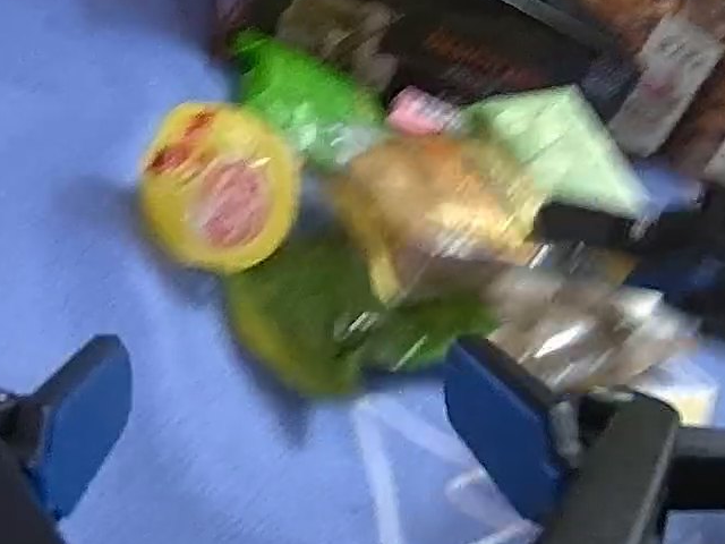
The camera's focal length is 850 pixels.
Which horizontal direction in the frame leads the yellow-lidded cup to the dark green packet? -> Right
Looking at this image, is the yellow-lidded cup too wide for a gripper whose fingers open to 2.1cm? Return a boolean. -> True
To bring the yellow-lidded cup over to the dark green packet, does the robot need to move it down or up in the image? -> Down
